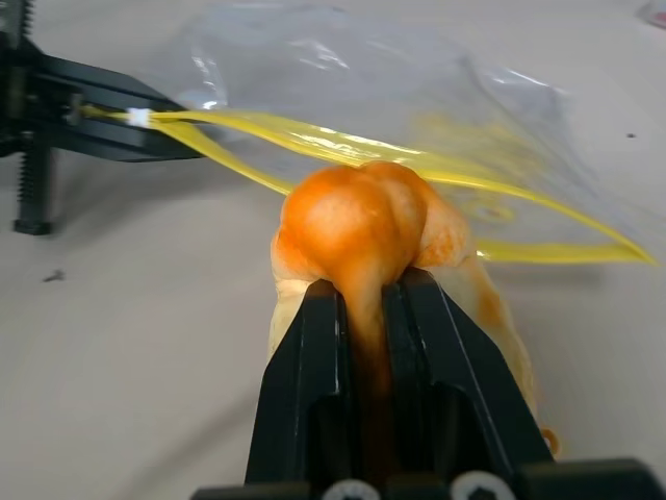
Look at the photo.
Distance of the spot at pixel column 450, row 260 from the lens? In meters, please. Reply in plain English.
It's roughly 0.094 m from the lens.
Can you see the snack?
Yes
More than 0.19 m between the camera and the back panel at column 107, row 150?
I can't find the back panel in this picture.
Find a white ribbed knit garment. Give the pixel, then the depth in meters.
I don't see the white ribbed knit garment anywhere in the frame.
